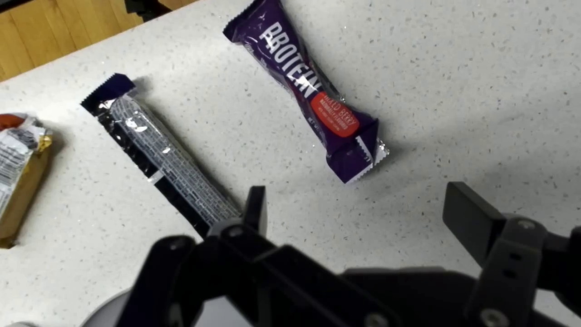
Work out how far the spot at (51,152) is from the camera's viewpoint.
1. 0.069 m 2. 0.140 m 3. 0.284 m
3

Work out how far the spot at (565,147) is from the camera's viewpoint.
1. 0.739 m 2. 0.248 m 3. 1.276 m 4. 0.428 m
2

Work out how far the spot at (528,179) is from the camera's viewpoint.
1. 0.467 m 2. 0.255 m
2

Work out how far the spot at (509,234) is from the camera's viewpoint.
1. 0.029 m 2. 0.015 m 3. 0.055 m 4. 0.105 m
4

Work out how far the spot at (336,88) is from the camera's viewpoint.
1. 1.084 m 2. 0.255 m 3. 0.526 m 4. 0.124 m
2

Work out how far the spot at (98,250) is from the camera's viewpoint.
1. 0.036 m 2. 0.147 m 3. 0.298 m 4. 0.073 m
3

